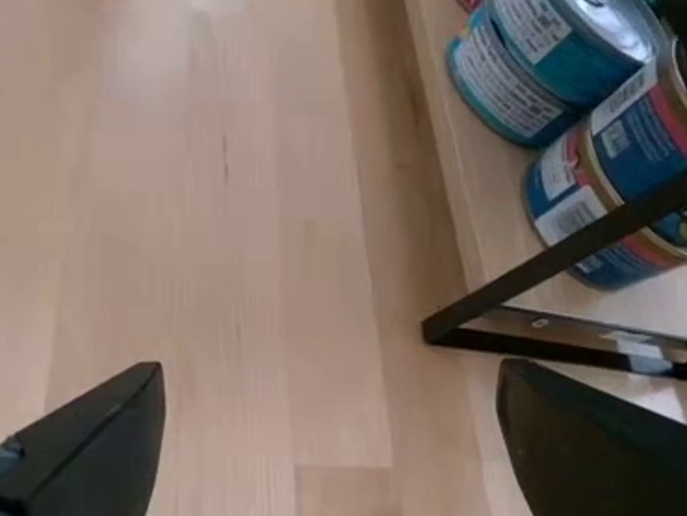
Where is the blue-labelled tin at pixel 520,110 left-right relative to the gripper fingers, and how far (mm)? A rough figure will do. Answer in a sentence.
The left-right offset of the blue-labelled tin at pixel 520,110 with respect to the end effector is 108 mm to the right.
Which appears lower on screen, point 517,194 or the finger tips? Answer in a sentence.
The finger tips are lower in the picture.
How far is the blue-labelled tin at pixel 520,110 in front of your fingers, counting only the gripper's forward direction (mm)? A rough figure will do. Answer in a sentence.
Ignoring sideways offset, the blue-labelled tin at pixel 520,110 is ahead of the fingertips along the gripper's pointing direction by 207 mm.
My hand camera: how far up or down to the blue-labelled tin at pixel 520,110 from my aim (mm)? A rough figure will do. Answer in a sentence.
To line the gripper up with the blue-labelled tin at pixel 520,110 in its own frame, it must move 32 mm up.
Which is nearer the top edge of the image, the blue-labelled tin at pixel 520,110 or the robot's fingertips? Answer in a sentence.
The blue-labelled tin at pixel 520,110 is nearer the top of the image than the robot's fingertips.
